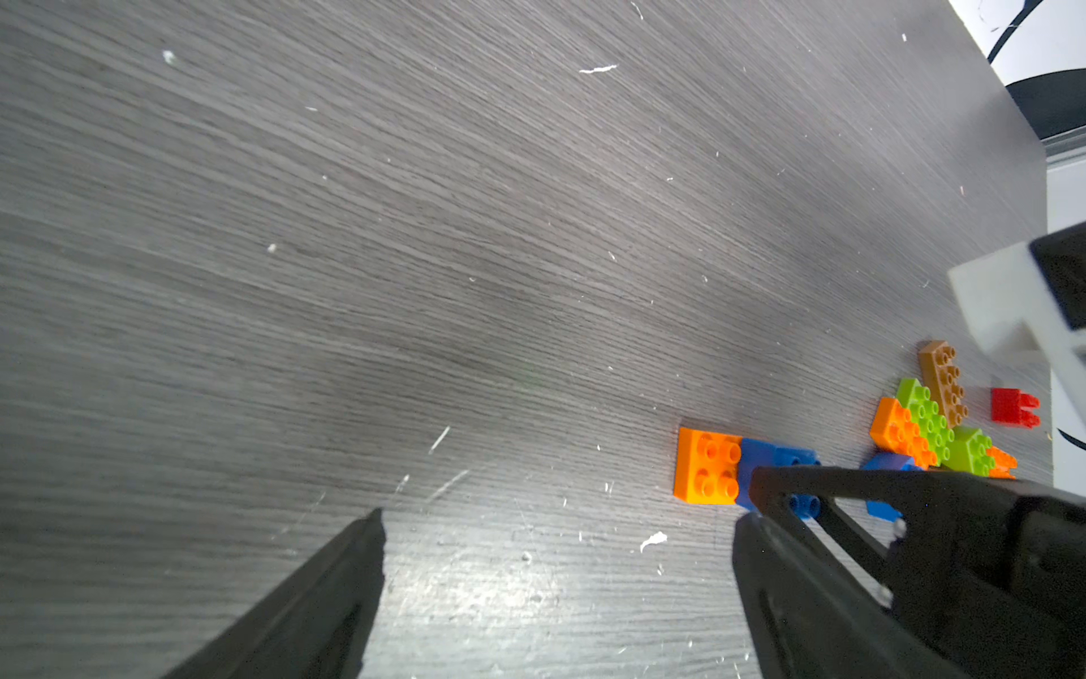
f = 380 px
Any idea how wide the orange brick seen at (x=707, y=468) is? 3.1 centimetres.
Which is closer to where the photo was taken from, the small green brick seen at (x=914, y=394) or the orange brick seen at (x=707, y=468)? The orange brick.
